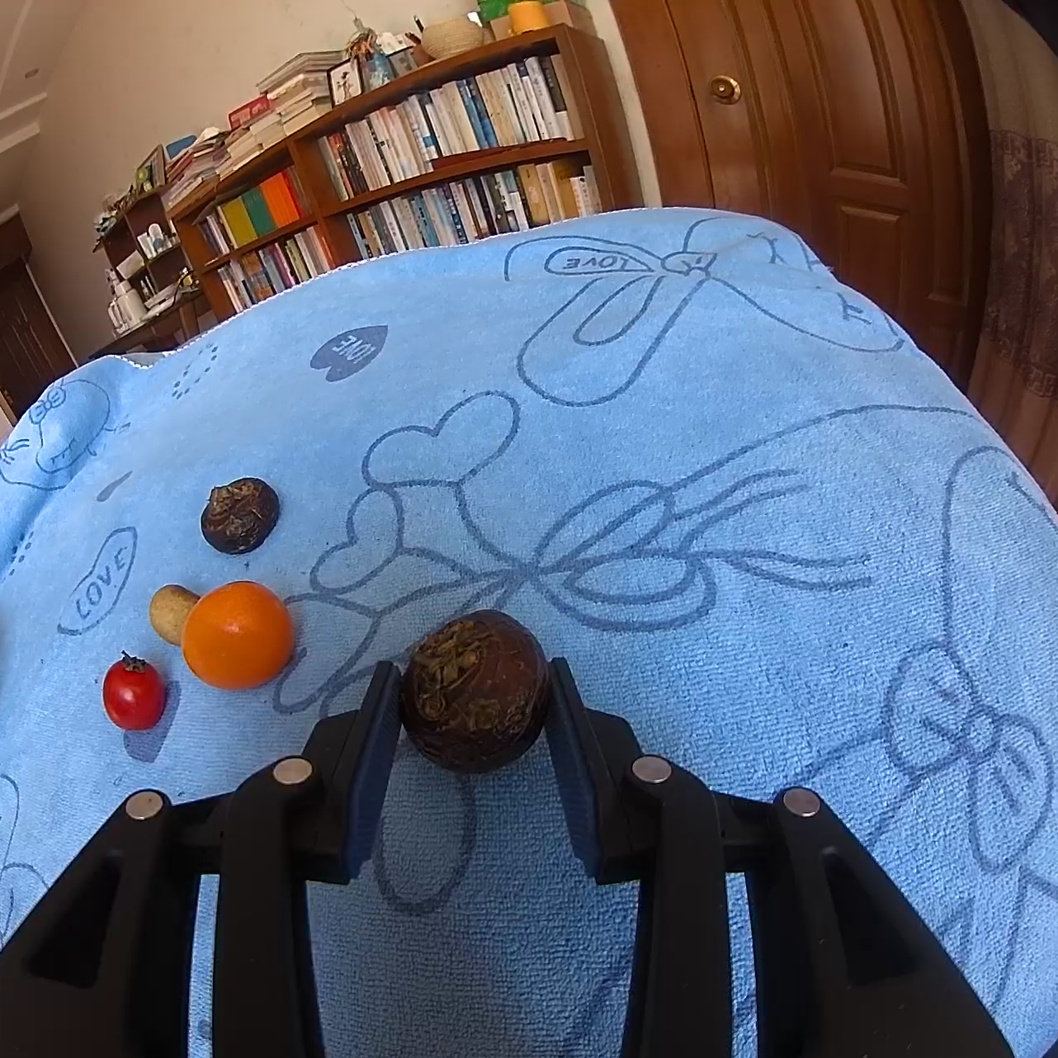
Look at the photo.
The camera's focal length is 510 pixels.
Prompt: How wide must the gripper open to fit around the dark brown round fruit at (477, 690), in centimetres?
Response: 3 centimetres

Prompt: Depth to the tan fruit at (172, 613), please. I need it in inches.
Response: 7 inches

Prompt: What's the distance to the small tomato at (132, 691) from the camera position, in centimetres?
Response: 16 centimetres

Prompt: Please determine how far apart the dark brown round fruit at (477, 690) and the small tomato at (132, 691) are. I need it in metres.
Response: 0.14 metres

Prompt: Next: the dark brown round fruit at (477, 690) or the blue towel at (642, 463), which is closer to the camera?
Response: The dark brown round fruit

